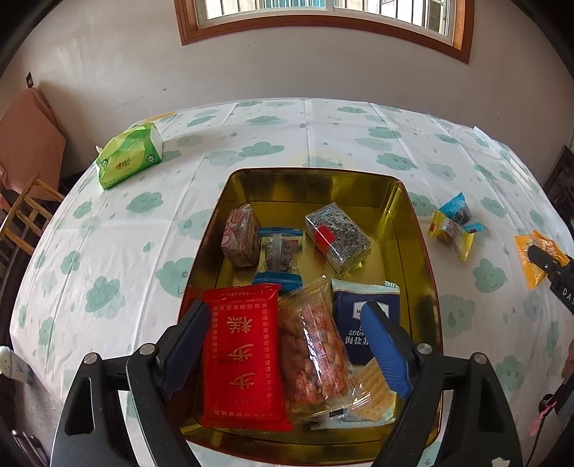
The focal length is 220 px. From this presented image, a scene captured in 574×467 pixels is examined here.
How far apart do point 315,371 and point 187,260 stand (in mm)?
163

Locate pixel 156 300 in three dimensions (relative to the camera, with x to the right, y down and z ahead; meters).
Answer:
(-0.128, 0.055, 0.189)

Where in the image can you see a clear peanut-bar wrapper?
[312, 341]

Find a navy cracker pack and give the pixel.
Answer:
(355,312)

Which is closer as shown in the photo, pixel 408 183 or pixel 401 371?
pixel 401 371

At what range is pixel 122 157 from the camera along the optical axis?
0.289m

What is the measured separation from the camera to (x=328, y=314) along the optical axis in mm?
146

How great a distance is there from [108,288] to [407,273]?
32.3 cm

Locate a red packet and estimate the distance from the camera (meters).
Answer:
(240, 352), 0.131 meters

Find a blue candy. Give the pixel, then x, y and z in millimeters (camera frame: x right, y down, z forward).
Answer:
[457,208], at (212, -44, 209)

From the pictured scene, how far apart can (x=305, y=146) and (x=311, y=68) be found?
0.893 meters

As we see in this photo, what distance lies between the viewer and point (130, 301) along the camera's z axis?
0.617ft

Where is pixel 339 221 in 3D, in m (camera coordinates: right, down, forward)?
(0.048, -0.021, 0.195)

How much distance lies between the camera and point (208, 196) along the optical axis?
267 mm

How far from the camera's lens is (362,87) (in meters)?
0.885

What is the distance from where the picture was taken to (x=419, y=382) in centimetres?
5.1

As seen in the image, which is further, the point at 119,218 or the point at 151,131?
the point at 151,131

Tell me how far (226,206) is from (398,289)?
6.67 inches

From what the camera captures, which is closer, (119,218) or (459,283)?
(459,283)

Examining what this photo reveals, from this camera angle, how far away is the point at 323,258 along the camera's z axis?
208 mm

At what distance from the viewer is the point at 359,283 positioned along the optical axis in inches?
6.97
